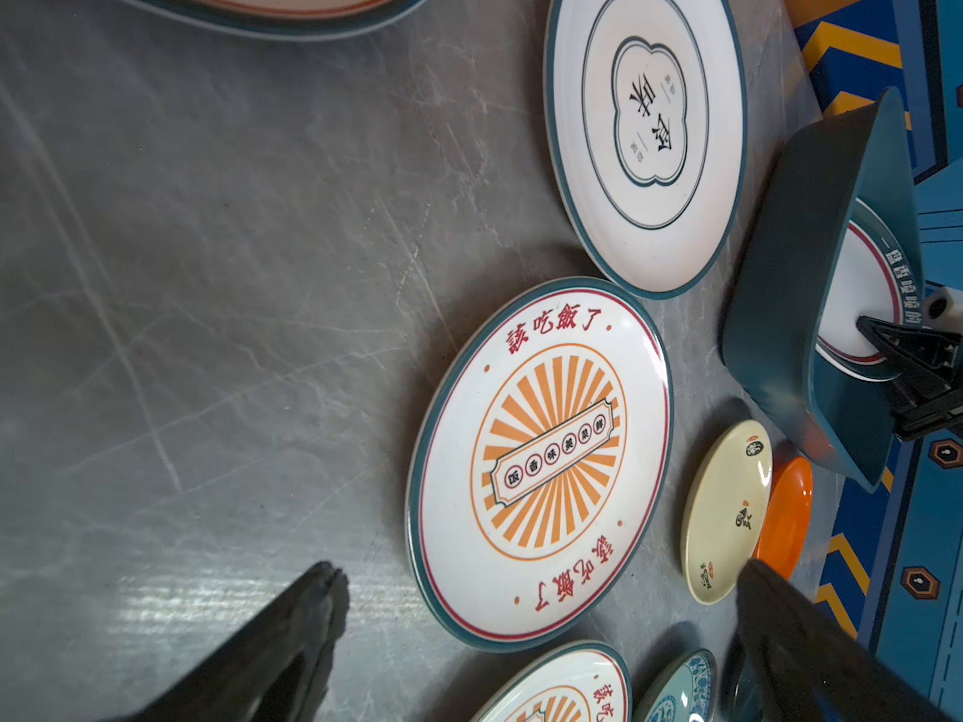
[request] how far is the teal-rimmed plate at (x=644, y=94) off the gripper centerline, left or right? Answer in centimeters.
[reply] right 6.3
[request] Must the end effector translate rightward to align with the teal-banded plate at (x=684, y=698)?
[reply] Yes
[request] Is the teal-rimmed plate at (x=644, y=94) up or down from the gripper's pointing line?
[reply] up
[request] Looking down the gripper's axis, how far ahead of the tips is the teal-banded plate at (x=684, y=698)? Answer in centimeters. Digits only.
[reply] 13.8
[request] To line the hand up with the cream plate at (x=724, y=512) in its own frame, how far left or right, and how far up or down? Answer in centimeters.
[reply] right 17.8 / down 20.7
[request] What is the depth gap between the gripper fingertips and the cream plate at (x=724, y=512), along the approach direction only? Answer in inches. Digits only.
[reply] 8.4
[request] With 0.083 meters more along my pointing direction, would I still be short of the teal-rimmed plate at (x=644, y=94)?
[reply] Yes
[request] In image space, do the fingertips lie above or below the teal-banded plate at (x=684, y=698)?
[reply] Above
